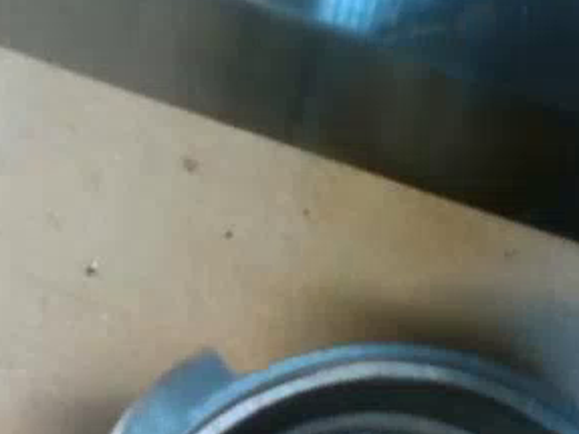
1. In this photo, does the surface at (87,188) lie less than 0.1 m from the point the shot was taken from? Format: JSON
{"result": false}
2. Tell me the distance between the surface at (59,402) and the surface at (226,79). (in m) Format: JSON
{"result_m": 0.054}
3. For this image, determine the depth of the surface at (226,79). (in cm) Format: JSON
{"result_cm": 11.9}
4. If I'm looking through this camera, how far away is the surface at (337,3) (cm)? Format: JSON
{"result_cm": 10.4}
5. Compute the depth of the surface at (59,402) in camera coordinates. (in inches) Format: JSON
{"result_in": 6.0}
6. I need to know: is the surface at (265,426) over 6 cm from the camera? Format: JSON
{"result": true}
